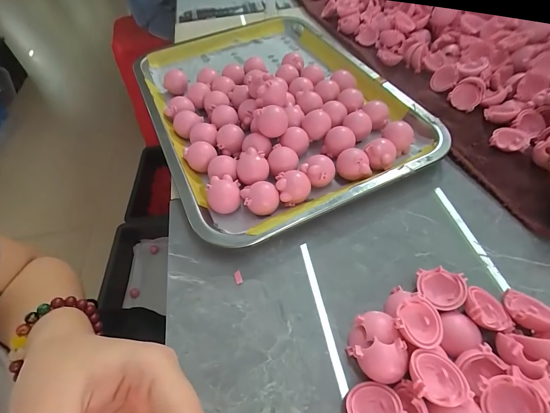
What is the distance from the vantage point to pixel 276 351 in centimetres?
19.3

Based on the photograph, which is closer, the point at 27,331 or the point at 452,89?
the point at 27,331

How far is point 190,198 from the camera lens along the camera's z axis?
241mm

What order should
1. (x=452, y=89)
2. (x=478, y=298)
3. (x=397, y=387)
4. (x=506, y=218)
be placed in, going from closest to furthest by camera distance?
(x=397, y=387) < (x=478, y=298) < (x=506, y=218) < (x=452, y=89)

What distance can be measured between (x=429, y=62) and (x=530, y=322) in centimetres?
32.7

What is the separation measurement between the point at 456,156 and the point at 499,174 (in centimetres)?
3.9

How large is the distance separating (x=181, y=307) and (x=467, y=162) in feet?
0.953

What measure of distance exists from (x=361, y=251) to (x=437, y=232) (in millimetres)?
67

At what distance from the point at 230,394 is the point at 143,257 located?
40.22 inches

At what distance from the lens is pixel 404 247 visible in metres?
0.234

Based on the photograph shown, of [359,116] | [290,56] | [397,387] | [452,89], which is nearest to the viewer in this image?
[397,387]

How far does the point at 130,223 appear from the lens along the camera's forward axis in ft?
3.395

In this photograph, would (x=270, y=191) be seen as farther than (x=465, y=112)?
No

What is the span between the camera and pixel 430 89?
35.4 cm

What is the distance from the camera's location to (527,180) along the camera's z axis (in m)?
0.262

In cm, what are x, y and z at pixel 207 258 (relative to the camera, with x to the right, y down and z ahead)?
(-5.6, 4.3, 23.7)

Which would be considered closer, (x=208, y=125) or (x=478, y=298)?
(x=478, y=298)

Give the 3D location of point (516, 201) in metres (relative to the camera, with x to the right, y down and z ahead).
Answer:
(0.210, -0.004, 0.247)

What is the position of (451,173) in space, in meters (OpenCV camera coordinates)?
(0.172, -0.032, 0.277)

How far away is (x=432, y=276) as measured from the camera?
207 millimetres

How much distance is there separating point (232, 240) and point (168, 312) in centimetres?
7.1

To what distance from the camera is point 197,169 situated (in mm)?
283

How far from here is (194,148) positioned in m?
0.275
